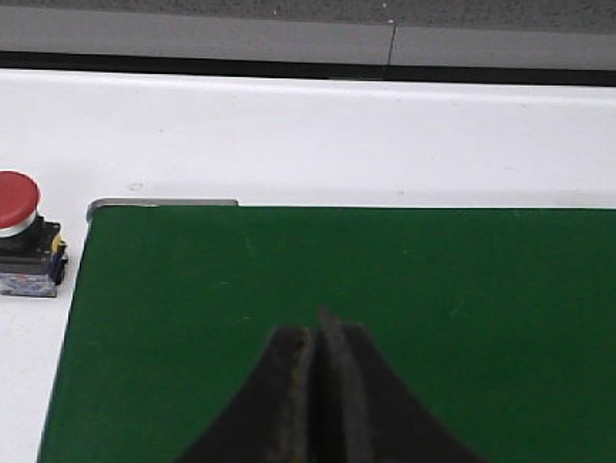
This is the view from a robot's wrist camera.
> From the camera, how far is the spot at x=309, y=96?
approximately 53.2 cm
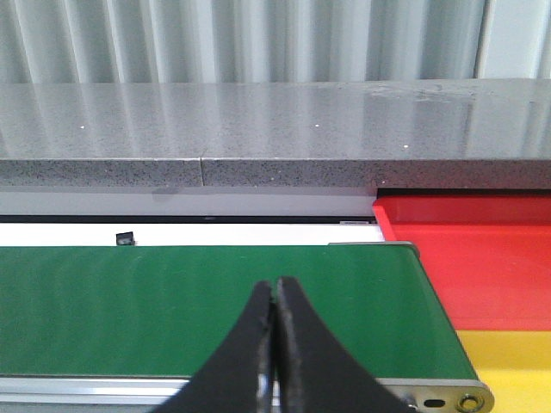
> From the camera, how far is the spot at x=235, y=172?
approximately 53.1 cm
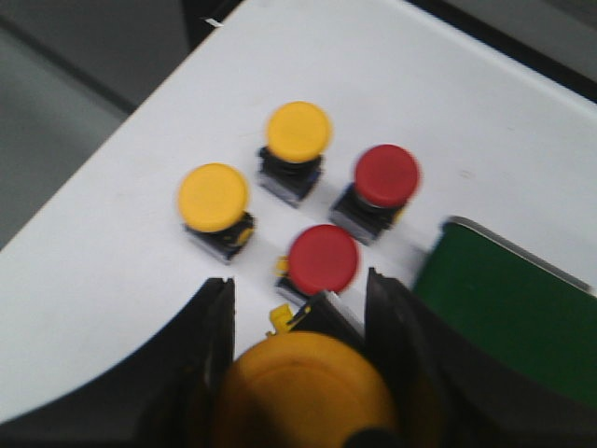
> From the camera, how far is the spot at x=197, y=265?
approximately 29.8 cm
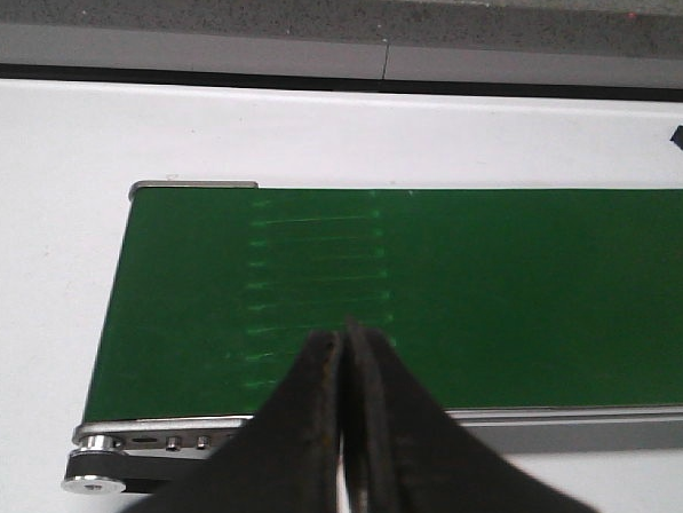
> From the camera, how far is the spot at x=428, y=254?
approximately 33.8 cm
